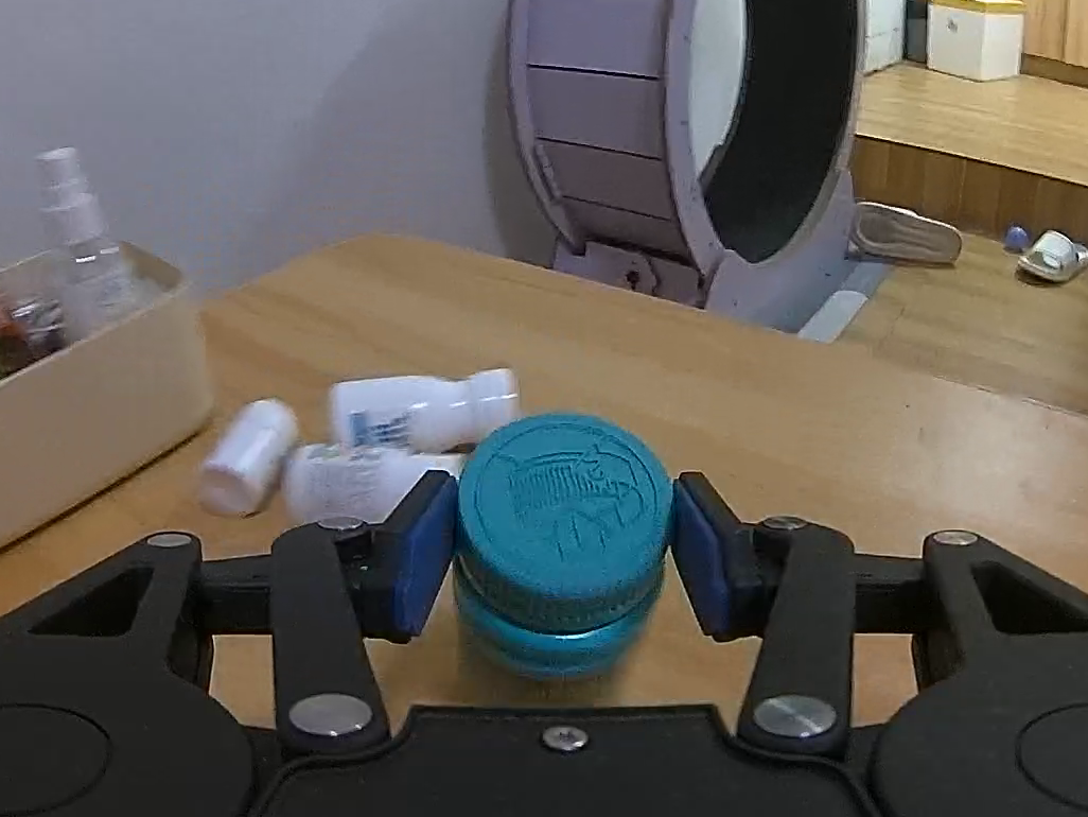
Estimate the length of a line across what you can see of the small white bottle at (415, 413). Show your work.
True size ~ 7.5 cm
Edge pixels: (330, 420), (519, 406)
Size in the image = sqrt((519 - 330)**2 + (420 - 406)**2) = 190 px
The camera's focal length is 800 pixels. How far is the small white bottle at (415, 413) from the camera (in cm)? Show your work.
Depth = focal length * true size / size in the image = 800 * 7.5 / 190 = 31.6 cm
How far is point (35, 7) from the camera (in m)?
0.694
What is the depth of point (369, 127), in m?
1.121
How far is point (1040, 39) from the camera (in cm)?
272.9
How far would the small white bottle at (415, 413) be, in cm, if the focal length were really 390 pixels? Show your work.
Depth = focal length * true size / size in the image = 390 * 7.5 / 190 = 15.4 cm
